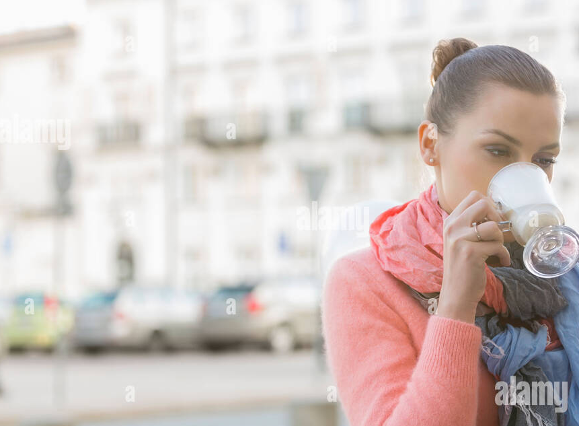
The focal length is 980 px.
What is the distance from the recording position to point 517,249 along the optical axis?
1.85 m

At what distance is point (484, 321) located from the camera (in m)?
1.75

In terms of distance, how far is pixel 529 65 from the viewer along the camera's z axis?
1.76 metres

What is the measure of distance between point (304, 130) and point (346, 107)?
166cm

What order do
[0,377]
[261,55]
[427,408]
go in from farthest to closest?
[261,55] > [0,377] > [427,408]

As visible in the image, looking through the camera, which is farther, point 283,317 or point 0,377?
point 283,317

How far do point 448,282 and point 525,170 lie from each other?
8.8 inches

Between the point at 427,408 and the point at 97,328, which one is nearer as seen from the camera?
the point at 427,408

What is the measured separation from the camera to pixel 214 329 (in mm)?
19447

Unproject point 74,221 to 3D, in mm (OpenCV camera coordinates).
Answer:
(-7888, 331, 36339)

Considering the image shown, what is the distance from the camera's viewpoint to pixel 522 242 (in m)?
1.54

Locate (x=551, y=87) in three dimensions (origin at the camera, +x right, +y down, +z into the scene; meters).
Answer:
(0.47, -0.23, 1.75)

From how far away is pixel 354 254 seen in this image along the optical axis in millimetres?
1883

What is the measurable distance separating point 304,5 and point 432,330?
32668 mm

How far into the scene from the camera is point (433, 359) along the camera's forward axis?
61.4 inches

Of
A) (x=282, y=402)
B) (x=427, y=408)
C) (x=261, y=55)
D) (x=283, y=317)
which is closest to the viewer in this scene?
(x=427, y=408)

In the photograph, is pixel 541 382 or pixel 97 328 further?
pixel 97 328

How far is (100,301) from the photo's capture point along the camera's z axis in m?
20.2

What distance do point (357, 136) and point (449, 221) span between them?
102 ft

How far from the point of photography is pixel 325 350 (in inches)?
75.1

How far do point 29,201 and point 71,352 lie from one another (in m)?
11.3

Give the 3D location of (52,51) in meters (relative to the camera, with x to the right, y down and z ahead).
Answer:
(-8.69, -5.90, 36.46)

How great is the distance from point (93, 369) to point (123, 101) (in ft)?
66.5
